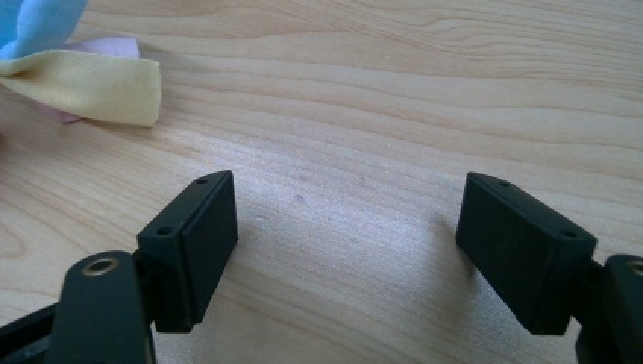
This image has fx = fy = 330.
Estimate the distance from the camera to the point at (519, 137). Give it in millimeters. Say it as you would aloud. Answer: one hundred twenty-one millimetres
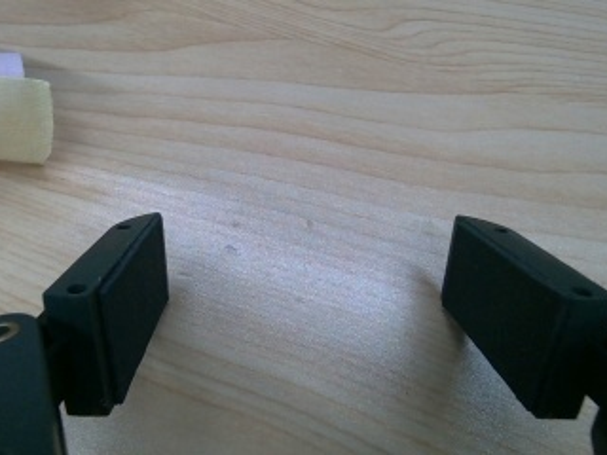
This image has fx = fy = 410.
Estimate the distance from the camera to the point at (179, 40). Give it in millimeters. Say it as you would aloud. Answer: one hundred forty-six millimetres
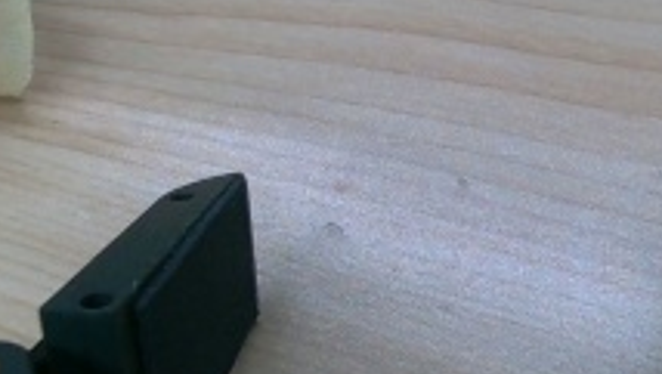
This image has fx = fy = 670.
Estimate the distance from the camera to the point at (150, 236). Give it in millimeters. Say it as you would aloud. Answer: seventy-six millimetres
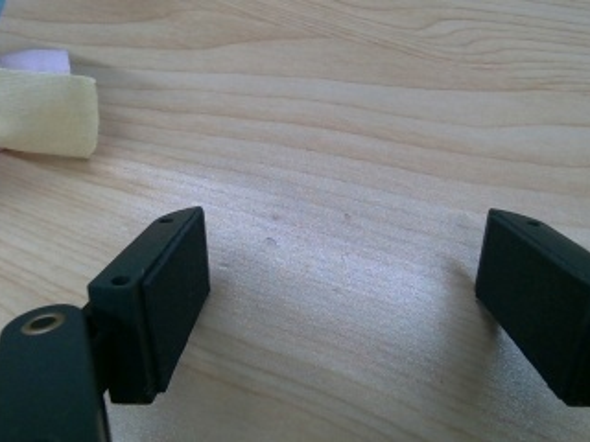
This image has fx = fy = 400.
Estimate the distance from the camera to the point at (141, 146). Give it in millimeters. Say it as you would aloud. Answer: one hundred twenty-seven millimetres
